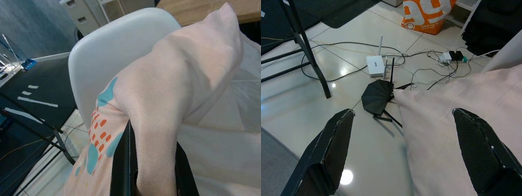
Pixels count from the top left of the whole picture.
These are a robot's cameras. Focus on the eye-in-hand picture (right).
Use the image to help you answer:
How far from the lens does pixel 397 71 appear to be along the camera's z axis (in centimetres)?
104.9

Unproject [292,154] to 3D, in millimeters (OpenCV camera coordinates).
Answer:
(-261, 146, 429)

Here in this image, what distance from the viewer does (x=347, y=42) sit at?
45.08 inches

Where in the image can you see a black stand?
(301, 44)

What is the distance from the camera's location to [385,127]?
85.1 cm

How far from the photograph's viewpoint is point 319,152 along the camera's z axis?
0.069m

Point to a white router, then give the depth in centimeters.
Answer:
(375,65), 101.1 centimeters

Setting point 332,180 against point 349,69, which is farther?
point 349,69

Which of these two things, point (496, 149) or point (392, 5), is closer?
point (496, 149)

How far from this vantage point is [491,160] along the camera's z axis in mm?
71

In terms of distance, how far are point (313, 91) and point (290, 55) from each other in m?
0.319

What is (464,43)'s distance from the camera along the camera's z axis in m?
1.262

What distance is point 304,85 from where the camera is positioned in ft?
3.036

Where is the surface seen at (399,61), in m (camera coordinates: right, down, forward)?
(0.044, -0.236, 1.096)

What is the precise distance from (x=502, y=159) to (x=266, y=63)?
1.218 meters

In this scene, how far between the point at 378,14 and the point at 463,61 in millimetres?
776

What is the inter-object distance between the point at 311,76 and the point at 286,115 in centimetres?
25.2

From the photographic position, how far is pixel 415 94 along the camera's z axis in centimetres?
45.4

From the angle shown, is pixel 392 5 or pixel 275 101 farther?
pixel 392 5
